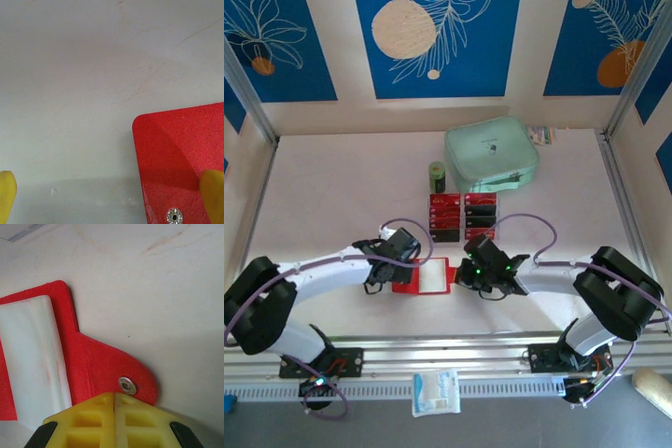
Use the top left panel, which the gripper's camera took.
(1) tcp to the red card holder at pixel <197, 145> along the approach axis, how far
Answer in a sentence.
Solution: The gripper's remaining advance to be level with the red card holder at pixel <197, 145> is 1.0 cm.
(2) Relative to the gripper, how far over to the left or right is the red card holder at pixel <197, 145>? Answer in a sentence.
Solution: The side-to-side move that centers the gripper on the red card holder at pixel <197, 145> is 4.8 cm to the right.
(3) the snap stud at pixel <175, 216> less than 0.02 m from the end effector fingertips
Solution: no
